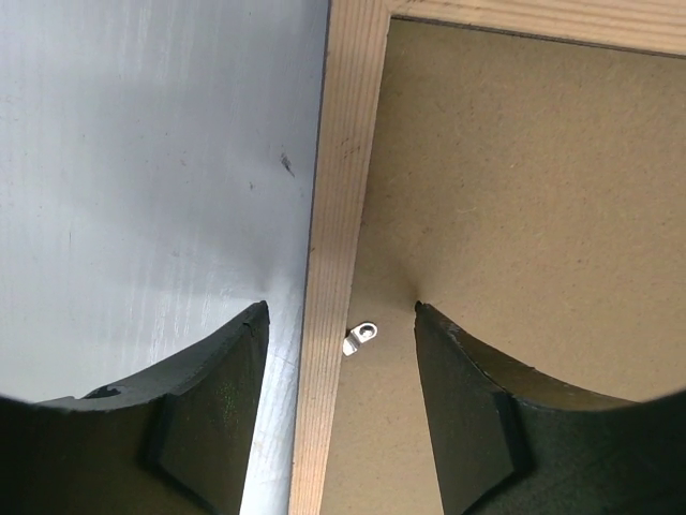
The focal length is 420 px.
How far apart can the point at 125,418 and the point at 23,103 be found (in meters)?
0.117

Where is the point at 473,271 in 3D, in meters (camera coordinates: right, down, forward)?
(0.046, 0.001, 0.147)

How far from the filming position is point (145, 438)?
0.198ft

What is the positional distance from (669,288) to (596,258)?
3.3cm

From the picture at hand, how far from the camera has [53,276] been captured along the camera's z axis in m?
0.147

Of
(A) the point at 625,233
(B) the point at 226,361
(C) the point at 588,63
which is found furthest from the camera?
(A) the point at 625,233

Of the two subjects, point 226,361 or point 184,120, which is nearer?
point 226,361

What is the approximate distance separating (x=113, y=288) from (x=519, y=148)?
144 mm

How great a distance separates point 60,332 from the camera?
157mm

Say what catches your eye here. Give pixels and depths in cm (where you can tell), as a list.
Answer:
- rail (342, 193)
- board (515, 193): 13.6 cm
- small metal retaining clip (361, 338): 15.6 cm

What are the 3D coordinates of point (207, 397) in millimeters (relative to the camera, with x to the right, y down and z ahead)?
(-27, 26, 86)

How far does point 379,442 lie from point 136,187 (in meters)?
0.135

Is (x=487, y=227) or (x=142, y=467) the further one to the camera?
(x=487, y=227)

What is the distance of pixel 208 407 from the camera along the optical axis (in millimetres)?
86

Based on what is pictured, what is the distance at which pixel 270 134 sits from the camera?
12.9 centimetres

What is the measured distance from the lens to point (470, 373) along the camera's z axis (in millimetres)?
88

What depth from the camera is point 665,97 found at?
0.406 ft

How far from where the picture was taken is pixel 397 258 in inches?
5.66
